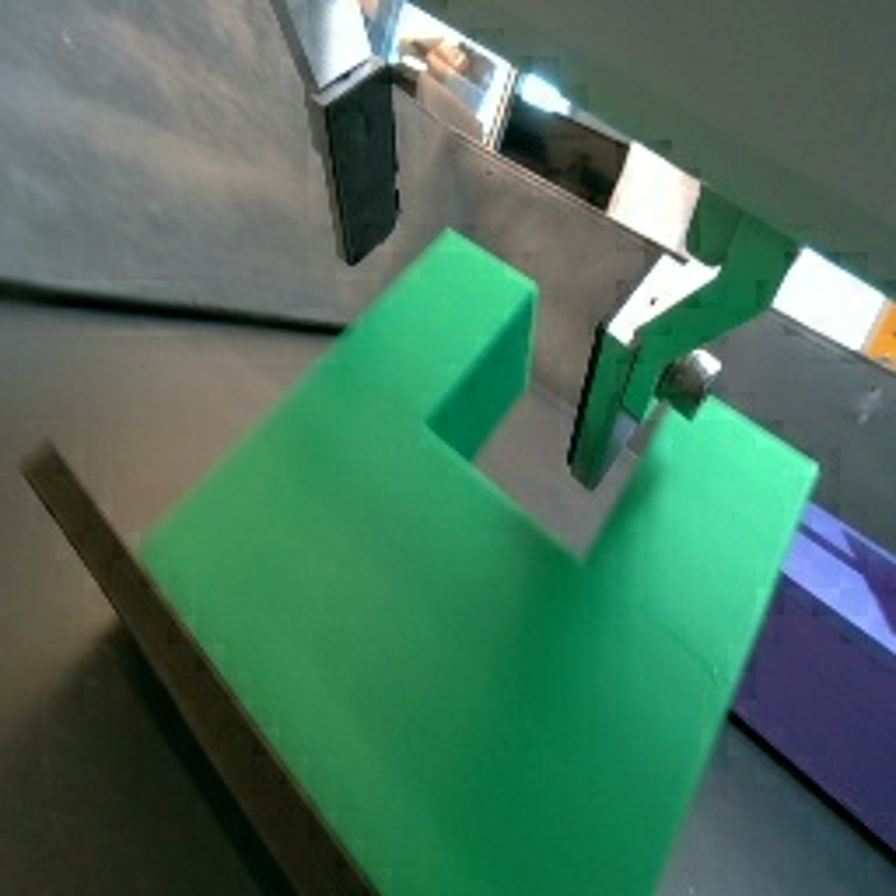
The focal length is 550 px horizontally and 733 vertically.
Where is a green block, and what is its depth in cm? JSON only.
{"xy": [470, 701], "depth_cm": 9.7}
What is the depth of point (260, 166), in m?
0.363
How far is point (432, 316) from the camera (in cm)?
14.6
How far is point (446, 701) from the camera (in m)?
0.097
